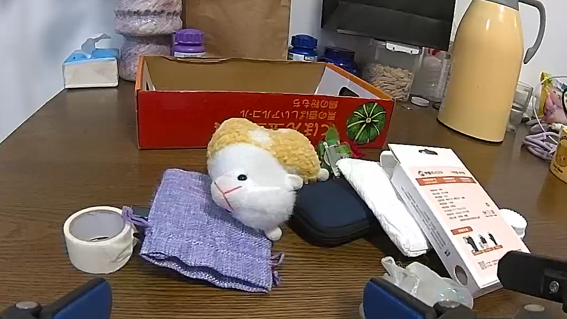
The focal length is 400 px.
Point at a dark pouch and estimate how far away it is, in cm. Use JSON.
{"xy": [330, 216], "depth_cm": 30.9}
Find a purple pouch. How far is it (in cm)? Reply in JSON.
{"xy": [192, 237], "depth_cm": 26.8}
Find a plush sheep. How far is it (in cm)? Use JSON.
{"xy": [257, 166], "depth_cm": 29.1}
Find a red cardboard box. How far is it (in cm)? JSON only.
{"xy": [183, 99], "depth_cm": 42.7}
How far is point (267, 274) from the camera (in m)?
0.265
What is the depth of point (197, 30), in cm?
70.1
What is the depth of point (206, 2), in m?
0.711
